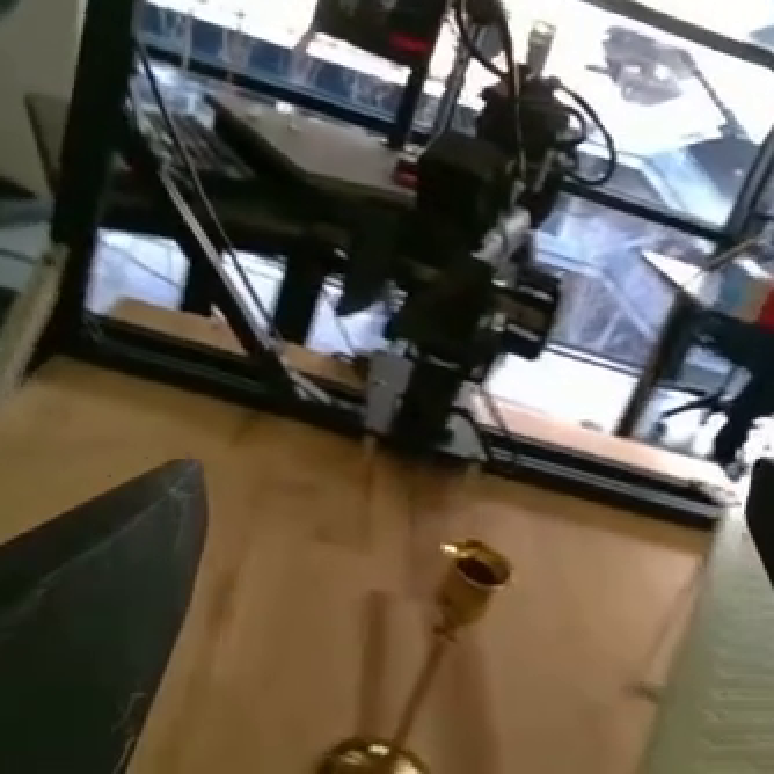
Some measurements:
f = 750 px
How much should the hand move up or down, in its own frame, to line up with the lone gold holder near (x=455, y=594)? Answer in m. down 0.160
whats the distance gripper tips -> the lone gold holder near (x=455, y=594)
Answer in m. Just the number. 0.241
